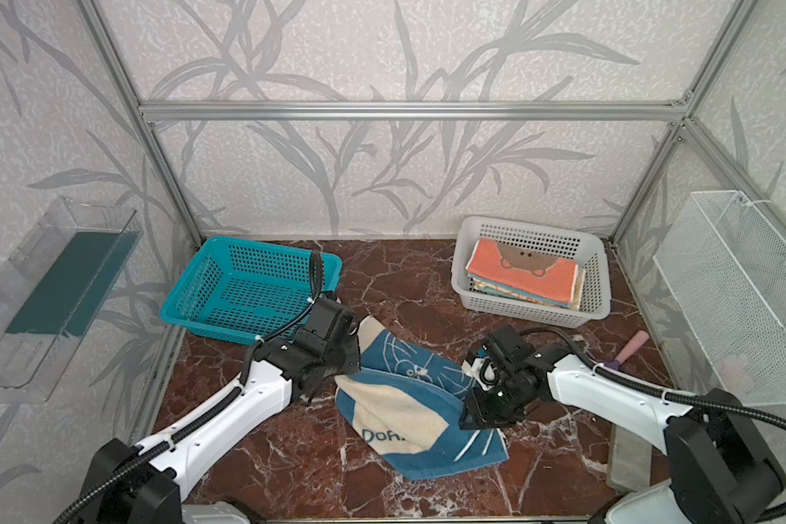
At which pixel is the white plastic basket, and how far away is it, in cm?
(556, 277), 109.4 cm
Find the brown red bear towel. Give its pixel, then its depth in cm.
(541, 269), 110.7 cm
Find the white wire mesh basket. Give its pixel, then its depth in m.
(751, 328), 0.807 m
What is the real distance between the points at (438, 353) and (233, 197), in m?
0.681
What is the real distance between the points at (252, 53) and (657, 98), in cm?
87.5
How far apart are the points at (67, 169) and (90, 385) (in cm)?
40.9
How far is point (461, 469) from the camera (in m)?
0.844
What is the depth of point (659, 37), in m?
0.876
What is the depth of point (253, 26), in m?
0.857
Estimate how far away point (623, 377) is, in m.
0.552
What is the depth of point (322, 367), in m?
0.625
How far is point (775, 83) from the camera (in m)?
0.779
